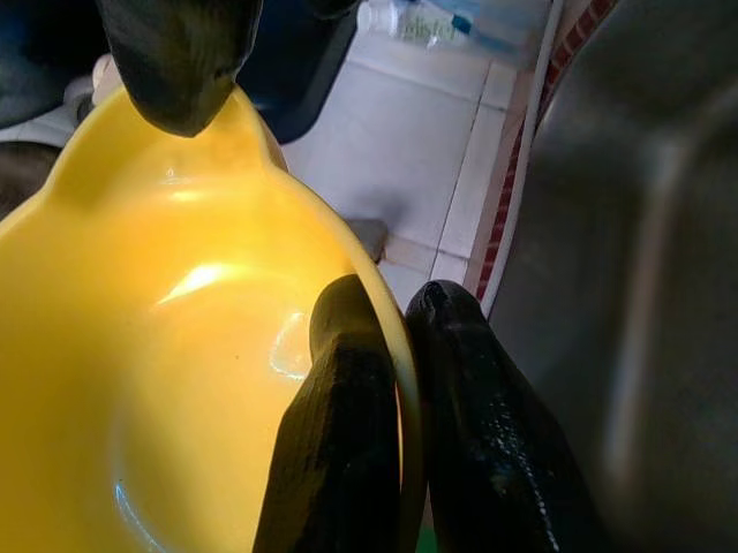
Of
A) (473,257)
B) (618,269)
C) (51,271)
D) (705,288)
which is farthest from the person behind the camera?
(473,257)

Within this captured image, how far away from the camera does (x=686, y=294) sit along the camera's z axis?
0.388 meters

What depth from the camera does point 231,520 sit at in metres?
0.127

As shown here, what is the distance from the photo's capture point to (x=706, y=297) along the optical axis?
0.367 metres

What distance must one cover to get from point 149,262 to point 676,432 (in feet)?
1.277

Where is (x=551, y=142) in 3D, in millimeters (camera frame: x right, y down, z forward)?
(175, -132, 450)

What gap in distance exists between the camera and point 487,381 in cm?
6.4

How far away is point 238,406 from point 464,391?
9.0cm

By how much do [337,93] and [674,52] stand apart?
13.91 inches

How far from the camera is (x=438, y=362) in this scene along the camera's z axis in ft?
0.231

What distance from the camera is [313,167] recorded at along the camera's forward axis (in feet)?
1.826

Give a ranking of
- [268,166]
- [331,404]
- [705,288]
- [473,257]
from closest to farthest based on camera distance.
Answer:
[331,404]
[268,166]
[705,288]
[473,257]

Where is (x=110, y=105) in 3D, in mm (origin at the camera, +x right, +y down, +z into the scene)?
(-64, -42, 112)

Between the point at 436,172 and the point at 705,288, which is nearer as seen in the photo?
the point at 705,288

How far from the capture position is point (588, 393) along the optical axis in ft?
1.346

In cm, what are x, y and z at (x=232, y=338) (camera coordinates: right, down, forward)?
(-4.2, 1.8, 13.8)

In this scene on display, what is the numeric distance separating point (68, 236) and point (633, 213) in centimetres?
47.0

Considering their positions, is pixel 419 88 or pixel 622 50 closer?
pixel 622 50

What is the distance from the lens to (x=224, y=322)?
0.458 feet

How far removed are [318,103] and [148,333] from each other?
0.466 m

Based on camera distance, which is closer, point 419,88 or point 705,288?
point 705,288

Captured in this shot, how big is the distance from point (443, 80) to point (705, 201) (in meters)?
0.330

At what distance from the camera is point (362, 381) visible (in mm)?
64
